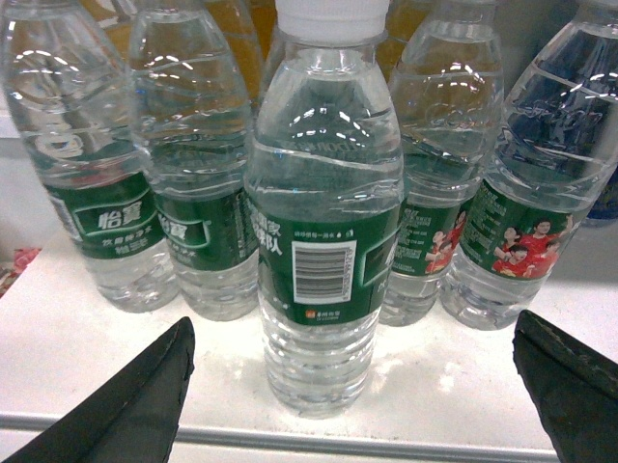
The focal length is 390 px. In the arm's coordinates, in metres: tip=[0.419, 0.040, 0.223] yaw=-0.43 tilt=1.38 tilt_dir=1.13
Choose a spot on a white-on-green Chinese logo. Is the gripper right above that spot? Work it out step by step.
White-on-green Chinese logo: pixel (112, 221)
Where the gripper would land: below the picture
Error right in the picture ≈ -0.129 m
Error up in the picture ≈ 0.117 m
Picture right, in the arm's axes = (cos(yaw), sin(yaw)) = (cos(-0.43), sin(-0.43)) = (0.909, -0.417)
Picture up, in the arm's axes = (-sin(yaw), cos(yaw)) = (0.417, 0.909)
Move = error right * picture right + error up * picture up = -0.129 * (0.909, -0.417) + 0.117 * (0.417, 0.909) = (-0.068, 0.160) m
Goal = tip + move = (0.419, 0.040) + (-0.068, 0.160) = (0.351, 0.200) m
Distance to move = sqrt((-0.068)^2 + 0.160^2) = 0.174 m
Lined up (within 0.02 m)? 0.174 >= 0.02, so no
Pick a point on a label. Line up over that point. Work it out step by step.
Label: pixel (521, 245)
Where the gripper would land: below the picture
Error right in the picture ≈ 0.111 m
Error up in the picture ≈ 0.106 m
Picture right, in the arm's axes = (cos(yaw), sin(yaw)) = (cos(-0.43), sin(-0.43)) = (0.909, -0.417)
Picture up, in the arm's axes = (-sin(yaw), cos(yaw)) = (0.417, 0.909)
Move = error right * picture right + error up * picture up = 0.111 * (0.909, -0.417) + 0.106 * (0.417, 0.909) = (0.145, 0.050) m
Goal = tip + move = (0.419, 0.040) + (0.145, 0.050) = (0.564, 0.090) m
Distance to move = sqrt(0.145^2 + 0.050^2) = 0.153 m
Lined up before moving (within 0.02 m)? 0.153 >= 0.02, so no
